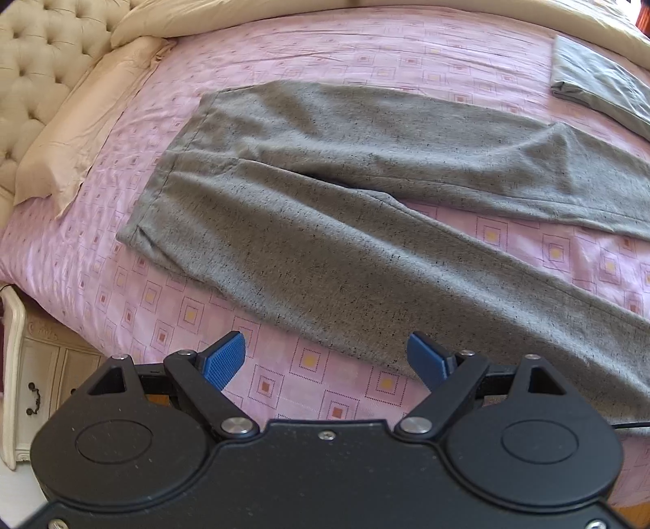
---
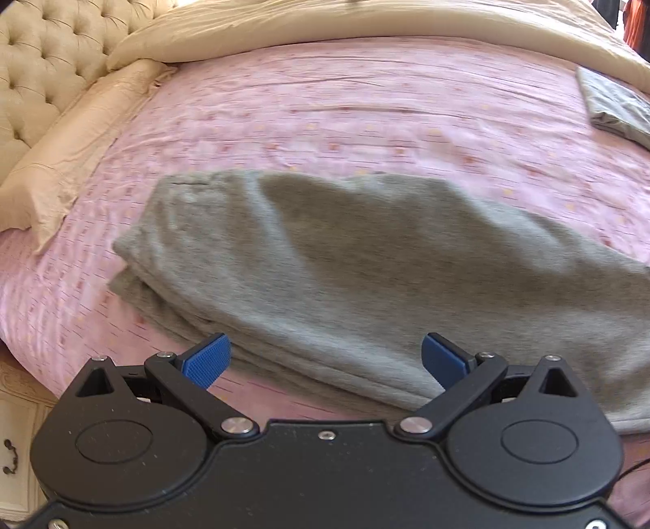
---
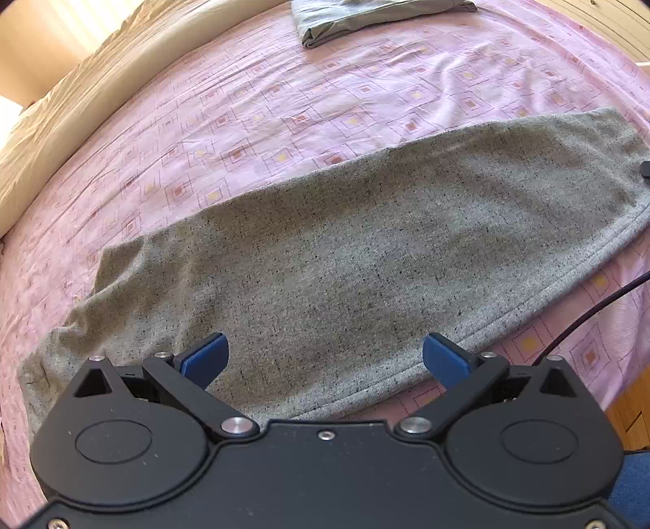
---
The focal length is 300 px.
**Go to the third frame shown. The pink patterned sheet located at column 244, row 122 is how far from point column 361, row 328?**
About 287 millimetres apart.

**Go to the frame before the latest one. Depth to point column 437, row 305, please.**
I'd estimate 227 millimetres.

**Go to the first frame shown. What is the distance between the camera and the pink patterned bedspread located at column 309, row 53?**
Somewhere near 478 millimetres.

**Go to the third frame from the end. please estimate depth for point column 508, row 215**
Looks like 283 millimetres.

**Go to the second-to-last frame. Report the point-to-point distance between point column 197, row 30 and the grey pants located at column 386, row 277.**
910 millimetres

